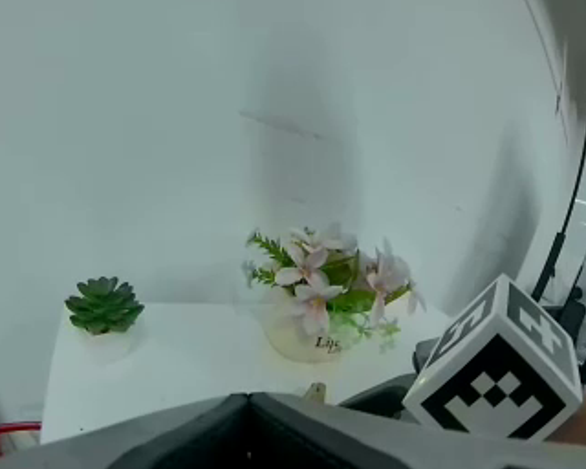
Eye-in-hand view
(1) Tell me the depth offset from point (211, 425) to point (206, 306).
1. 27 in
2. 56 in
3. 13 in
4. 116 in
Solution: 3.
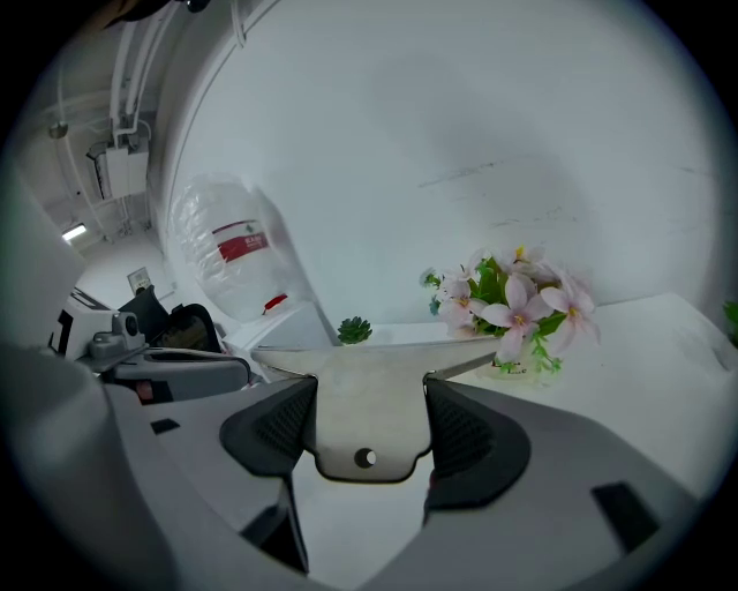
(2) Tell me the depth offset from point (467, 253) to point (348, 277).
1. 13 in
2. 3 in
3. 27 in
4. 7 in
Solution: 4.
